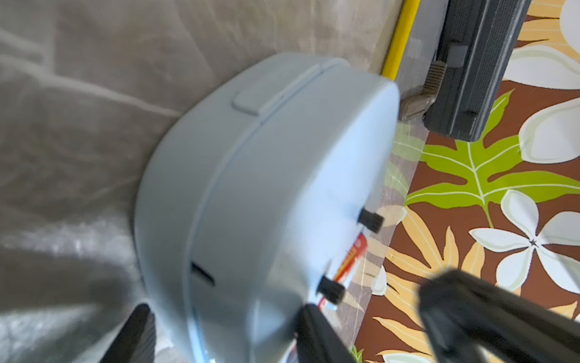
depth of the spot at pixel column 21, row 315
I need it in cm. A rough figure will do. It's about 7 centimeters away.
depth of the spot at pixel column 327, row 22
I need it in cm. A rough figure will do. It's about 15 centimeters away.
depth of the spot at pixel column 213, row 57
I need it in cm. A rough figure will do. It's about 9 centimeters away.
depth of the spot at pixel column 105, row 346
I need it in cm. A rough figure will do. It's about 9 centimeters away.
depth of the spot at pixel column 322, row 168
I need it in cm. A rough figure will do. It's about 8 centimeters away.
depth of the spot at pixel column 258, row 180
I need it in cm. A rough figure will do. It's about 7 centimeters away.
